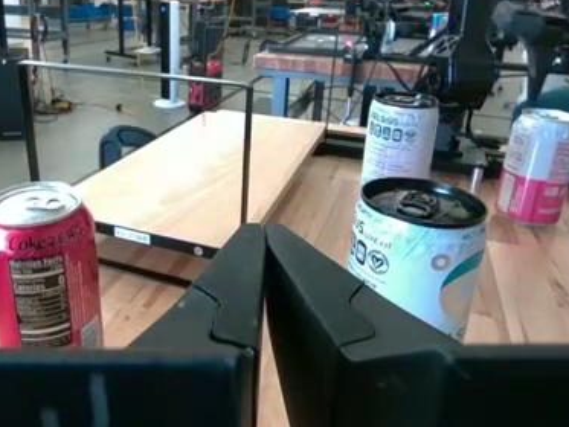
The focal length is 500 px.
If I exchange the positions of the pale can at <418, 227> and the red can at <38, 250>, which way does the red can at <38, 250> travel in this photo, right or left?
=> right
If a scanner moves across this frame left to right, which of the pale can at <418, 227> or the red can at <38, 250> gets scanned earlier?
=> the red can
